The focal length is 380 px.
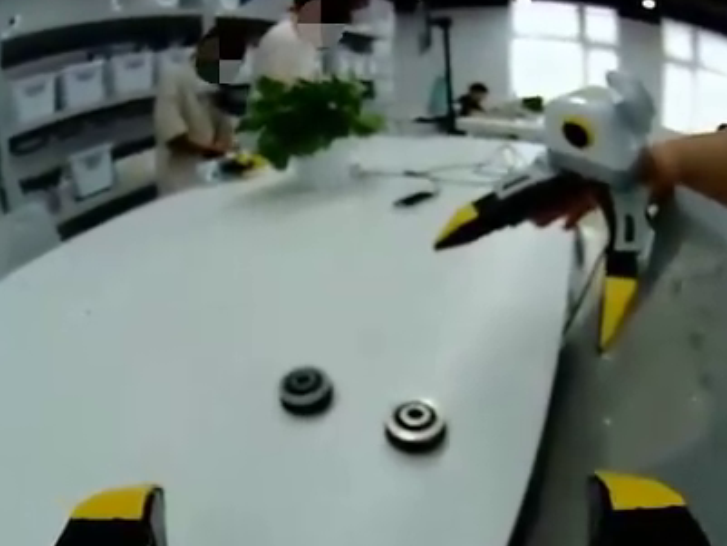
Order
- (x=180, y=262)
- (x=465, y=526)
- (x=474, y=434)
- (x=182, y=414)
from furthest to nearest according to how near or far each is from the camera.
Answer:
(x=180, y=262) > (x=182, y=414) > (x=474, y=434) > (x=465, y=526)

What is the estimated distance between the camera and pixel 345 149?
92.7cm

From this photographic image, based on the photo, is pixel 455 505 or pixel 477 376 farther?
pixel 477 376

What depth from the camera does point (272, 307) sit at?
447 millimetres

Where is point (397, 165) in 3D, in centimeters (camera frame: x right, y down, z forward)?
(10.6, -33.5, 117.5)

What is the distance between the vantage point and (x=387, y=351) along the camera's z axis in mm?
358

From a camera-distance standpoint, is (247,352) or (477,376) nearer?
(477,376)

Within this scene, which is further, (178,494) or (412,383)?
(412,383)

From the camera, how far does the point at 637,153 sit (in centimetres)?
24.3

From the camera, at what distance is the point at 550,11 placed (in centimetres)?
370.2

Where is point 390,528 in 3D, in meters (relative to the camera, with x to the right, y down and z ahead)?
(0.016, 0.153, 0.195)

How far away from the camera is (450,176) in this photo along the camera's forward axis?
1.008 m

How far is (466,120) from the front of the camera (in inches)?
133.53

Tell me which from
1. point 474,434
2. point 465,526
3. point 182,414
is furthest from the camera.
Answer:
point 182,414

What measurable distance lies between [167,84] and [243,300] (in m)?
1.547

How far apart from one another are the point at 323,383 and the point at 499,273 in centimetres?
29.4

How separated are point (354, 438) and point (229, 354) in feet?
0.558

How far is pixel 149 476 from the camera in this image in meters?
0.232

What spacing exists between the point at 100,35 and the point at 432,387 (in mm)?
2730

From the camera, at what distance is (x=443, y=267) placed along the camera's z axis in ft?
1.666

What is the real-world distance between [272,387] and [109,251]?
2.179 ft

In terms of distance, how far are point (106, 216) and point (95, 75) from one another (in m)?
0.952

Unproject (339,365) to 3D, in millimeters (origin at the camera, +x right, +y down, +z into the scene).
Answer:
(-22, 83, 343)
